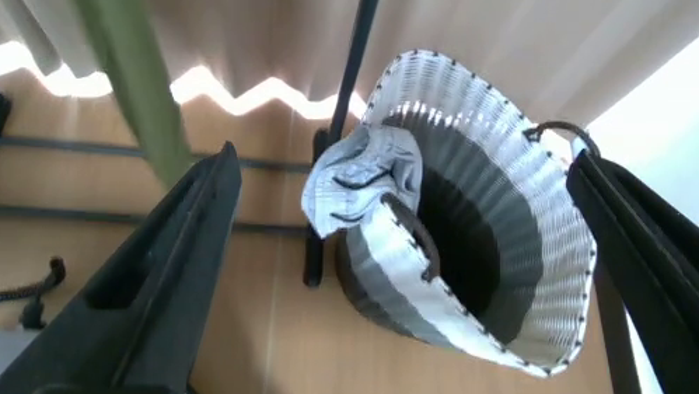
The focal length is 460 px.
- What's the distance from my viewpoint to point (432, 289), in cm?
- Looks like 61.6 cm.
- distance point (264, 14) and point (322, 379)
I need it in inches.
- I get 29.3 in.
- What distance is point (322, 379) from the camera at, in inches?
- Depth: 37.6 in.
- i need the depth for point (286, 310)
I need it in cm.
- Close to 98.8 cm.
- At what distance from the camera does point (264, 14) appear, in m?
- Estimated at 0.882 m.
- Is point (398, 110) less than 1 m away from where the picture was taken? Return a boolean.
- true
